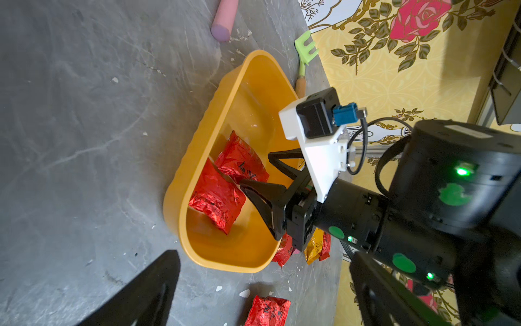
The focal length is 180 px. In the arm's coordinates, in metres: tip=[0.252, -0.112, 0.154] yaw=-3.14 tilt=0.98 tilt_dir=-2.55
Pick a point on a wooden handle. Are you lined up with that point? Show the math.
Wooden handle: pixel (301, 80)
Where the gripper would land if it went straight down: (180, 225)
Gap right in the picture ~ 0.304 m
Gap up in the picture ~ 0.220 m
Picture right, in the arm's axes = (cos(yaw), sin(yaw)) = (cos(-3.14), sin(-3.14)) = (-1.000, -0.002)
Picture up, in the arm's axes = (-sin(yaw), cos(yaw)) = (0.002, -1.000)
Move = gap right * picture right + gap up * picture up = 0.304 * (-1.000, -0.002) + 0.220 * (0.002, -1.000) = (-0.304, -0.221) m
Goal = tip + move = (0.252, -0.112) + (-0.304, -0.221) = (-0.052, -0.333) m
Length of the move = sqrt((-0.304)**2 + (-0.221)**2) = 0.376 m
Lined up (within 0.02 m)? 0.376 >= 0.02, so no
